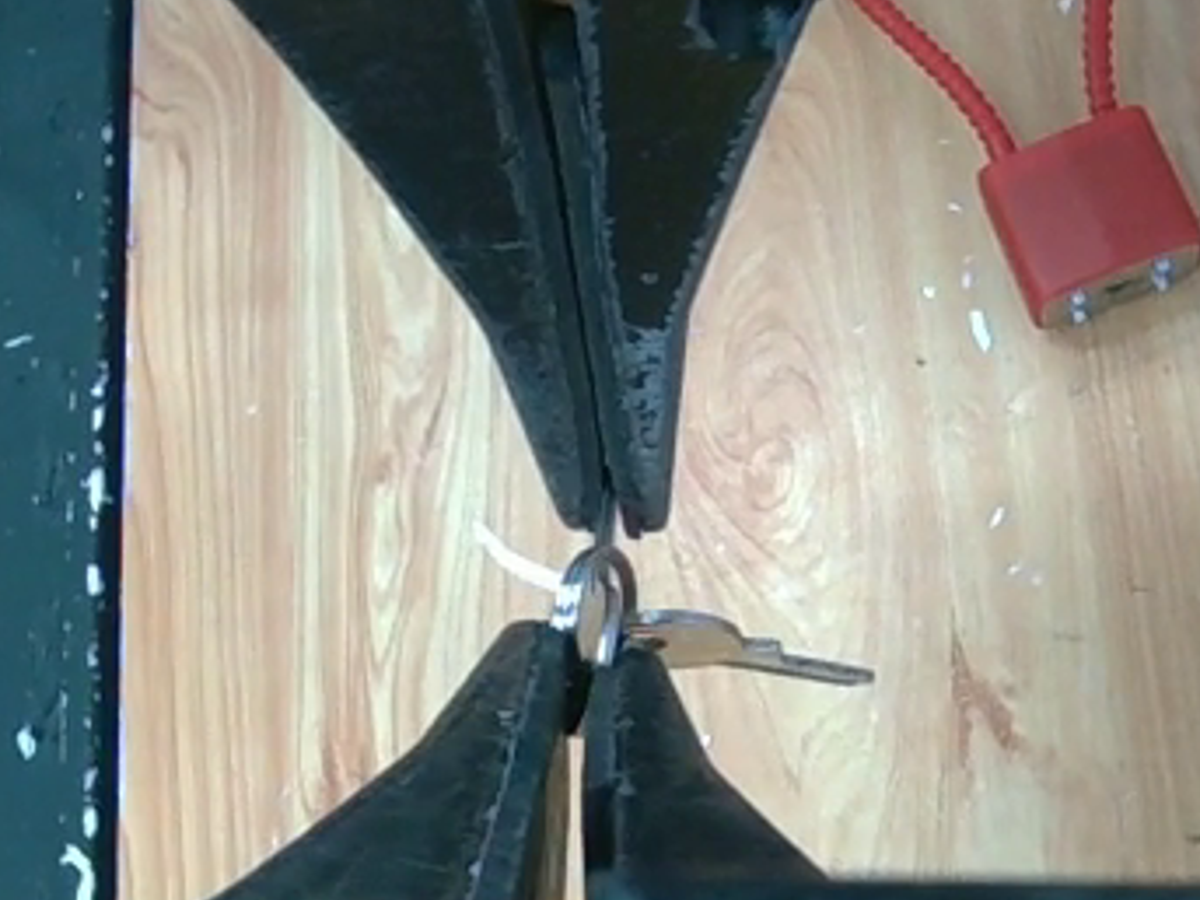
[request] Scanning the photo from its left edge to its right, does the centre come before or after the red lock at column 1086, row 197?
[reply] before
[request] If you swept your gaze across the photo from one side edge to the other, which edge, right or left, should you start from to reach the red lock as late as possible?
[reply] left
